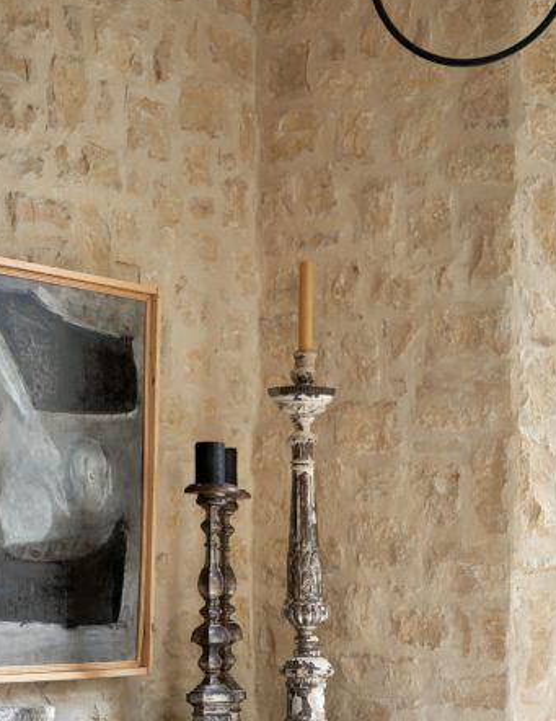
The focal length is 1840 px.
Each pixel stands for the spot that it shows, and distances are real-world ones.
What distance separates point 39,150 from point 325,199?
1010 millimetres

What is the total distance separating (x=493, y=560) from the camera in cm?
512

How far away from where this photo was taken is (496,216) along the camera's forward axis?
5.21 metres

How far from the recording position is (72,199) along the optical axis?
502 cm

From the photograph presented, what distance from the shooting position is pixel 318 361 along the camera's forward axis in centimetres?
555

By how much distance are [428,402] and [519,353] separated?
31cm

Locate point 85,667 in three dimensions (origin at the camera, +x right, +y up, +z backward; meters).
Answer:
(-0.51, -0.81, -4.83)

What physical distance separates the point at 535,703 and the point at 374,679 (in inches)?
19.2

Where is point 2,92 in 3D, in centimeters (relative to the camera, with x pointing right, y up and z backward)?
(-72, 70, -484)

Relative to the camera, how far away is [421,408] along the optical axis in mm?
5308

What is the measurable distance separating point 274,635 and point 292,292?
3.41ft

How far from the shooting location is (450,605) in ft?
17.0

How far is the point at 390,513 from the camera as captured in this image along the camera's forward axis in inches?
210

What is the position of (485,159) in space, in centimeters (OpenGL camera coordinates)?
(59, 57, -525)

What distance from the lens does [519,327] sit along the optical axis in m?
5.17

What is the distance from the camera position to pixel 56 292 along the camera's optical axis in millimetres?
4858

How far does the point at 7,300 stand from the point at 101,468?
0.54 m

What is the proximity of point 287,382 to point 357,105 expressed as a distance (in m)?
0.86
